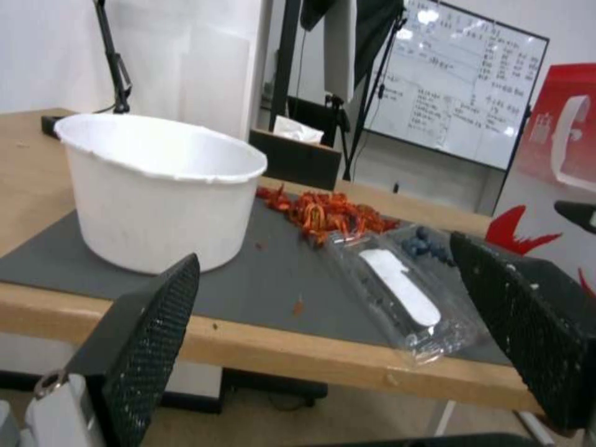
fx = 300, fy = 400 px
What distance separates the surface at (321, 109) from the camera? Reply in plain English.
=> The estimated depth of the surface at (321, 109) from the camera is 2.427 m.
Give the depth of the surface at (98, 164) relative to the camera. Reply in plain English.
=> The z-distance from the camera to the surface at (98, 164) is 0.265 m.
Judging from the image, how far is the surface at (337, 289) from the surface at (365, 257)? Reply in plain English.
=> Between the surface at (337, 289) and the surface at (365, 257), the distance is 0.056 m.
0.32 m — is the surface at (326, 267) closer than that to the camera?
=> No
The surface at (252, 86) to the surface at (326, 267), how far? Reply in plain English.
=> The distance separating the surface at (252, 86) and the surface at (326, 267) is roughly 0.566 m.
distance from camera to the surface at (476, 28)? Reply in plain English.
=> The camera is separated from the surface at (476, 28) by 2.547 m.
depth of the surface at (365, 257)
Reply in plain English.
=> The surface at (365, 257) appears at a camera distance of 0.399 m.
